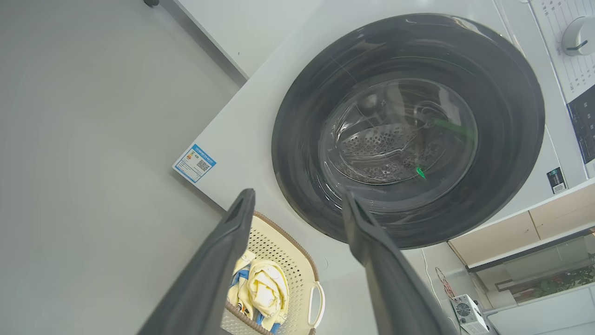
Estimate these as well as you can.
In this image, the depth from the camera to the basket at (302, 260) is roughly 594 mm.
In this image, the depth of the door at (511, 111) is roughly 365 mm.
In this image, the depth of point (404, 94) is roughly 412 mm.
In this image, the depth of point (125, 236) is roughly 433 mm.
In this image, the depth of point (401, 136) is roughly 473 mm.
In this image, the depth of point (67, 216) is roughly 382 mm.
